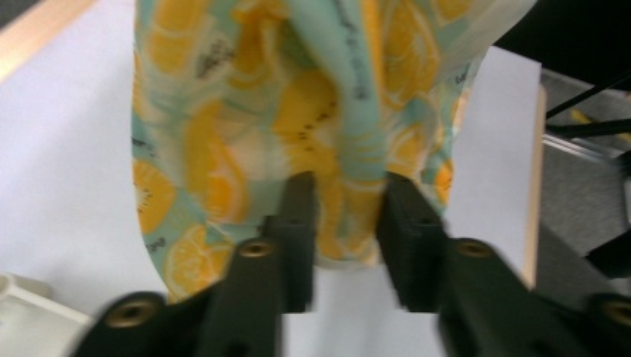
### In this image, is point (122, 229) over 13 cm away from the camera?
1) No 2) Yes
2

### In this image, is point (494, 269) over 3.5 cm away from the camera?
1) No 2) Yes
2

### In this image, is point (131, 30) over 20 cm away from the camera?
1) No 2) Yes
2

